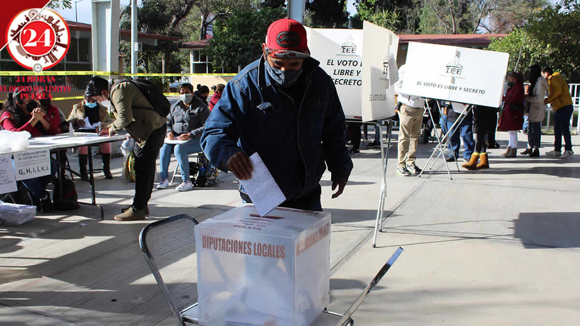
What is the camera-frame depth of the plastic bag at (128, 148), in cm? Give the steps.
Opposite edges: (127, 138), (127, 156)
True span across the view ≈ 30.0 cm
Span in pixels = 156 - 138 = 18 px
Focal length ≈ 480 px
Depth = focal length * true span / span in pixels = 480 * 30.0 / 18 = 800.0 cm
